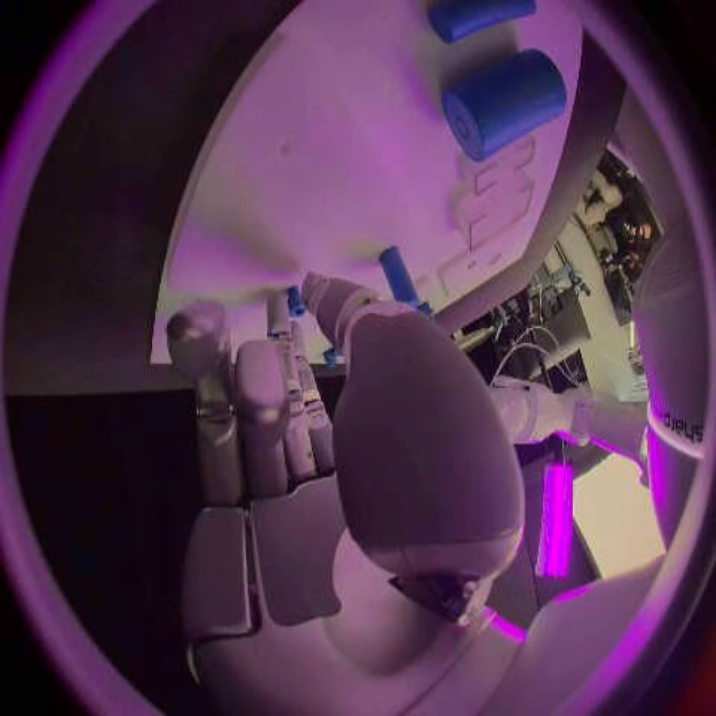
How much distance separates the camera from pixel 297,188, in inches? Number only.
3.3
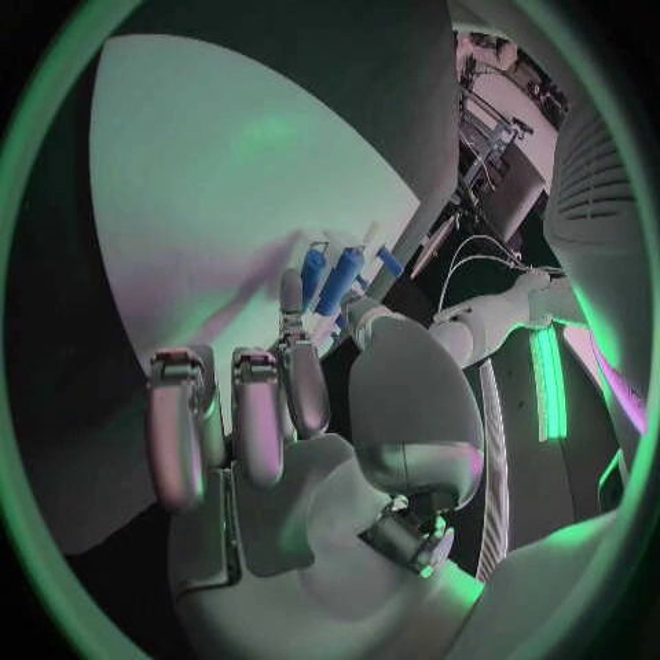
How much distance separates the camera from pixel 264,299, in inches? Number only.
5.5
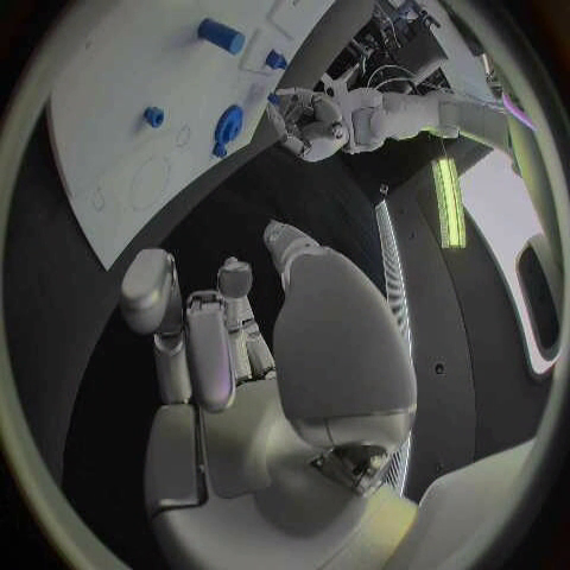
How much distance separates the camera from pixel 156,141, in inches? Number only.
4.3
